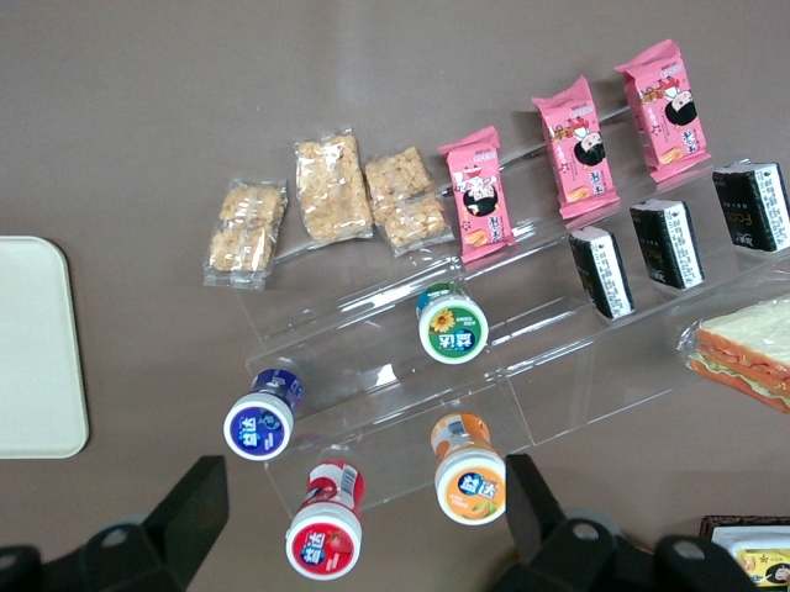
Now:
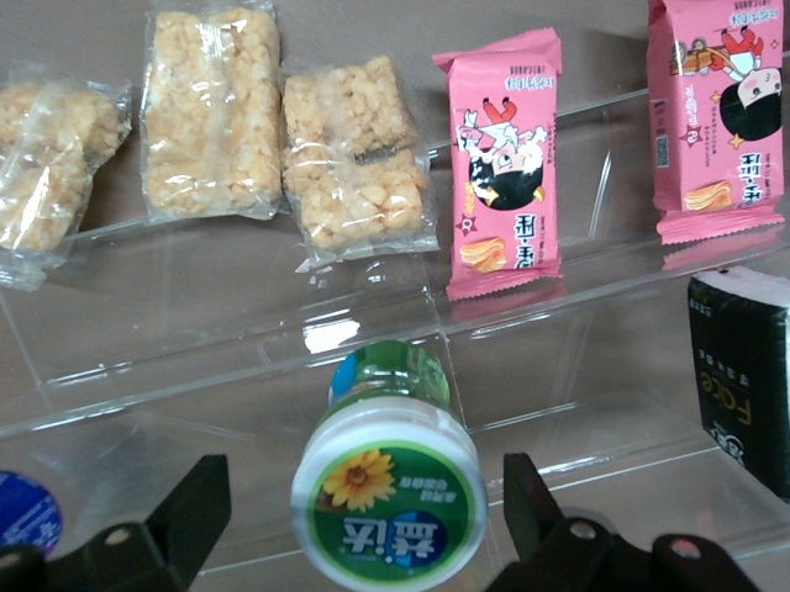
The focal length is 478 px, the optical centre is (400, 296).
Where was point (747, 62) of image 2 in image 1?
[583, 131]
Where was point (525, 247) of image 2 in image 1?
[495, 231]
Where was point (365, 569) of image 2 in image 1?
[448, 353]
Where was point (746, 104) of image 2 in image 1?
[586, 150]
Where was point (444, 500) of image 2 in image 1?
[472, 324]
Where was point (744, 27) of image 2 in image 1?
[578, 117]
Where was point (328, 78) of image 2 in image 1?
[387, 162]
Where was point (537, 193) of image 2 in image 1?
[496, 205]
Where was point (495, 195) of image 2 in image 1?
[477, 210]
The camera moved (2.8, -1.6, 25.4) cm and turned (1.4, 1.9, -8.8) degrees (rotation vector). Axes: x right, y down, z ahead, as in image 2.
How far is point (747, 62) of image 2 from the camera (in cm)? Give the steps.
Same point in image 1: (583, 131)
Lens distortion: small
Without the rotation = (583, 131) rotated by (-1.4, -1.9, 8.8) degrees = (585, 174)
Shift in x = 585 - 747 = -162 px
Pixels from centre = 585 - 400 = 185 px
Depth = (focal length · move right - pixels from centre · move ahead) / shift = (478 · 2.8 - 185 · 25.4) / (-162) = (1338.4 - 4699) / (-162) = -3360.6 / (-162) = 20.7 cm
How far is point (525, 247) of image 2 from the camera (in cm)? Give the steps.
Same point in image 1: (495, 231)
Lens distortion: small
Without the rotation = (495, 231) rotated by (-1.4, -1.9, 8.8) degrees = (486, 257)
Shift in x = 486 - 525 = -39 px
Pixels from centre = 486 - 400 = 86 px
Depth = (focal length · move right - pixels from centre · move ahead) / shift = (478 · 2.8 - 86 · 25.4) / (-39) = (1338.4 - 2184.4) / (-39) = -846 / (-39) = 21.7 cm
